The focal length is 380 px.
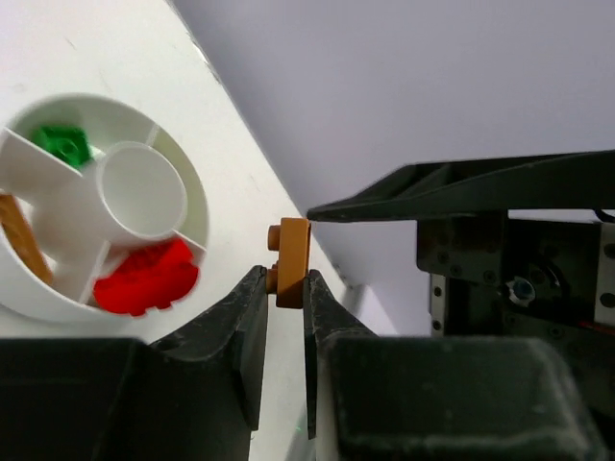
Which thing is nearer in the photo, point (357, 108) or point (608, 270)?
point (608, 270)

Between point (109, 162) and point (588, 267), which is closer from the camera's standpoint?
point (588, 267)

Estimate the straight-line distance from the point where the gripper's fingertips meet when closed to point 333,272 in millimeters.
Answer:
522

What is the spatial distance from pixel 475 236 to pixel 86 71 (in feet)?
1.207

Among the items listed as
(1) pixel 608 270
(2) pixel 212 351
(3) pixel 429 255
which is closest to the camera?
(2) pixel 212 351

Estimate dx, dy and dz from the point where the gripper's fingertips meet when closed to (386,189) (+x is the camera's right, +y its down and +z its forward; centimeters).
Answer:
(5.1, -4.0, 4.9)

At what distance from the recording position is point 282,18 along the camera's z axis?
0.491 meters

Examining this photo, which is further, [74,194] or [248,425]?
[74,194]

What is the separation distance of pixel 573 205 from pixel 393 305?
0.634m

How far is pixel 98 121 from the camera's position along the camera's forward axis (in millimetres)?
271

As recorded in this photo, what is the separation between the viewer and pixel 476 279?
192 millimetres

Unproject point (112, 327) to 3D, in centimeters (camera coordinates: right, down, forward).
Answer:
(-15.9, 8.0, 31.8)

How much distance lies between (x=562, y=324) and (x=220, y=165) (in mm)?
403

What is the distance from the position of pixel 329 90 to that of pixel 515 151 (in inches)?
10.40

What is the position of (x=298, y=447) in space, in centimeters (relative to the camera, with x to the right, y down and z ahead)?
(-0.2, 27.3, 47.9)

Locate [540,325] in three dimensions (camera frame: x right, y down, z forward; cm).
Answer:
(10.9, 4.1, 17.0)

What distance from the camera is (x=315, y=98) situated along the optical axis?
53.9 cm

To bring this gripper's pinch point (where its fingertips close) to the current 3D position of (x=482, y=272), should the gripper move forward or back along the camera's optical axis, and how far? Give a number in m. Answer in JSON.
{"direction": "forward", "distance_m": 0.039}

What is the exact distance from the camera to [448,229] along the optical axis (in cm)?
20.1

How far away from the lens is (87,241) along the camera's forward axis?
0.233 metres

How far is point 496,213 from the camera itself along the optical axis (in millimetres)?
179

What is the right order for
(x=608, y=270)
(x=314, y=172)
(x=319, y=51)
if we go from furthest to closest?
(x=314, y=172) > (x=319, y=51) > (x=608, y=270)

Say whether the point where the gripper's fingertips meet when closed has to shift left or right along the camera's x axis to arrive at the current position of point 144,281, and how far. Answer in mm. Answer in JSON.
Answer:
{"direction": "left", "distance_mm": 91}

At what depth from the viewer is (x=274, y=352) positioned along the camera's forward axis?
0.483 m

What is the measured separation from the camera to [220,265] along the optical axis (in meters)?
0.439

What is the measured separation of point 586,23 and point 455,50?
129 mm

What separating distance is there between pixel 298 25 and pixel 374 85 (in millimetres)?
127
